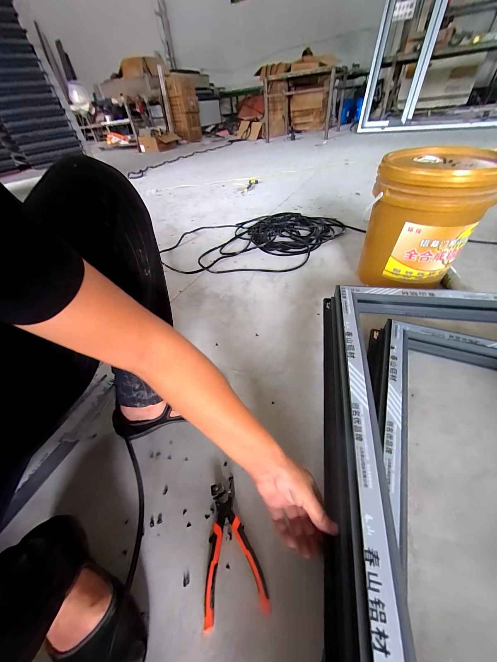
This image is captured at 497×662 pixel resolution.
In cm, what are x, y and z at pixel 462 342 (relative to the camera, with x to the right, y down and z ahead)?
(50.1, 2.7, 54.6)

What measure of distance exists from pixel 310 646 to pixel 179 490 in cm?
28.0

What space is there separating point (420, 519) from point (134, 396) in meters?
0.548

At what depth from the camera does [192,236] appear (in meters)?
1.285

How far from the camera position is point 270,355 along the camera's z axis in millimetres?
664

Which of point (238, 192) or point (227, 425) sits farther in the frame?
point (238, 192)

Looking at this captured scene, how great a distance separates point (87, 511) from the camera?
1.460 feet

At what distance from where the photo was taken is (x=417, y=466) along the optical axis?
447mm

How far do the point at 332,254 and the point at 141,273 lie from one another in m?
0.869

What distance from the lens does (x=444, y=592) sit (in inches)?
13.13

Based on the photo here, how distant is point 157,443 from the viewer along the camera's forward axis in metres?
0.514

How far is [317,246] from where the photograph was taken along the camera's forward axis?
108.0 centimetres

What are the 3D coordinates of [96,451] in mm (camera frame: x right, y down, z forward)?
(-340, 269, 519)

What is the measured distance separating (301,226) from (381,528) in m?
1.225

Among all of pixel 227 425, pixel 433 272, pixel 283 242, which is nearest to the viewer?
pixel 227 425

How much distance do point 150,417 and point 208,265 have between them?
2.450ft

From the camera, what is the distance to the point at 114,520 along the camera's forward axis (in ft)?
1.400

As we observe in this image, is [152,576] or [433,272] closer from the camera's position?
[152,576]

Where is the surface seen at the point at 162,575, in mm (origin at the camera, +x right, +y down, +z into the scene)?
(-136, 388, 369)

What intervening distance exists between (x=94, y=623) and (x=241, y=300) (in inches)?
29.94

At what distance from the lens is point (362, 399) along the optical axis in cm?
38.2

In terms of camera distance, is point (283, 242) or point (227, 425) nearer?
point (227, 425)

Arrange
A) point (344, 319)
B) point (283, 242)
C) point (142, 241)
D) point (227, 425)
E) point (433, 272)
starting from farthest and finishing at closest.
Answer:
point (283, 242), point (433, 272), point (344, 319), point (142, 241), point (227, 425)
